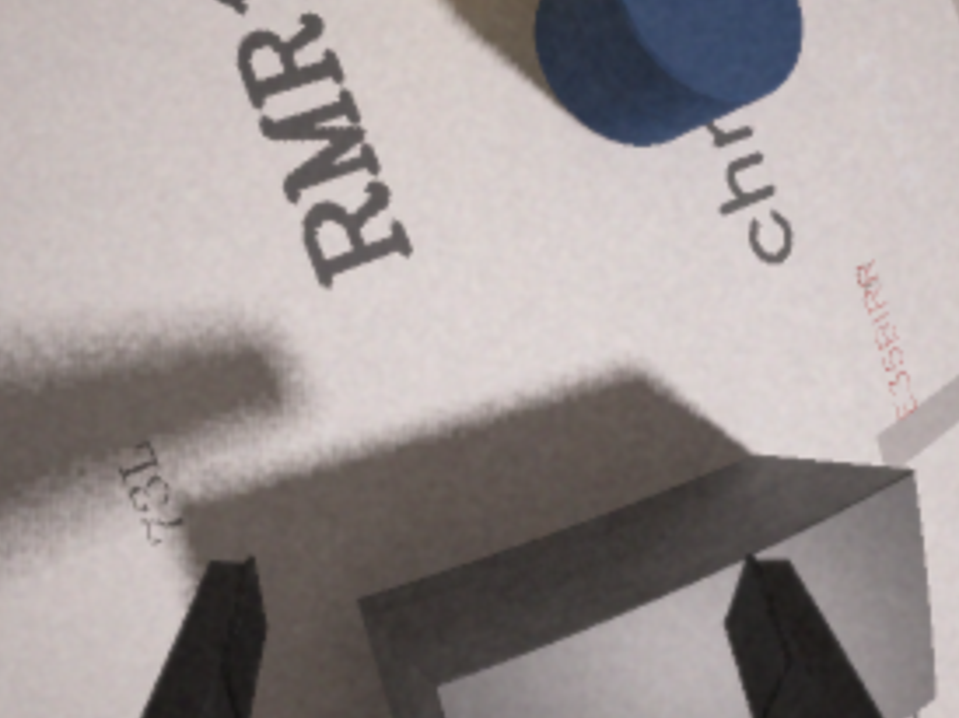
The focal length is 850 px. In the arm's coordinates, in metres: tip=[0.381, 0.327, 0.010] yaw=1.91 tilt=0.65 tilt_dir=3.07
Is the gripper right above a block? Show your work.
Block: pixel (635, 674)
Where the gripper would land if it went straight down: (385, 521)
Offset right in the image ≈ 0.031 m
Offset up in the image ≈ -0.020 m
Image right, in the arm's axes = (cos(yaw), sin(yaw)) = (cos(1.91), sin(1.91)) = (-0.333, 0.943)
Image up, in the arm's axes = (-sin(yaw), cos(yaw)) = (-0.943, -0.333)
Move = offset right * image right + offset up * image up = 0.031 * (-0.333, 0.943) + (-0.020) * (-0.943, -0.333) = (0.009, 0.036) m
Target = tip + move = (0.381, 0.327) + (0.009, 0.036) = (0.390, 0.363) m
Distance to move = sqrt(0.009^2 + 0.036^2) = 0.037 m
Lined up (within 0.02 m)? 0.037 >= 0.02, so no
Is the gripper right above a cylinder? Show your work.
Cylinder: pixel (670, 19)
Where the gripper would land if it went straight down: (385, 521)
Offset right in the image ≈ 0.050 m
Offset up in the image ≈ 0.108 m
Image right, in the arm's axes = (cos(yaw), sin(yaw)) = (cos(1.91), sin(1.91)) = (-0.333, 0.943)
Image up, in the arm's axes = (-sin(yaw), cos(yaw)) = (-0.943, -0.333)
Move = offset right * image right + offset up * image up = 0.050 * (-0.333, 0.943) + 0.108 * (-0.943, -0.333) = (-0.118, 0.011) m
Target = tip + move = (0.381, 0.327) + (-0.118, 0.011) = (0.263, 0.338) m
Distance to move = sqrt((-0.118)^2 + 0.011^2) = 0.119 m
Lined up (within 0.02 m)? 0.119 >= 0.02, so no
